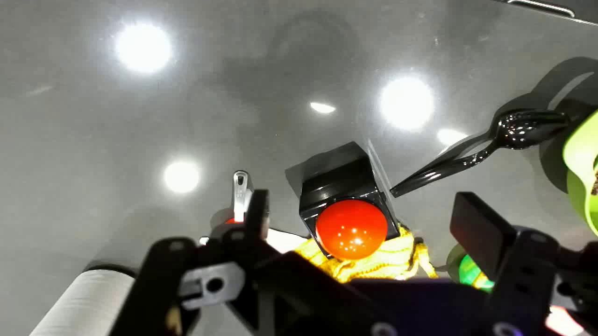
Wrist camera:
The span of the red button seen at (352, 230) from edge to edge is 9 centimeters.
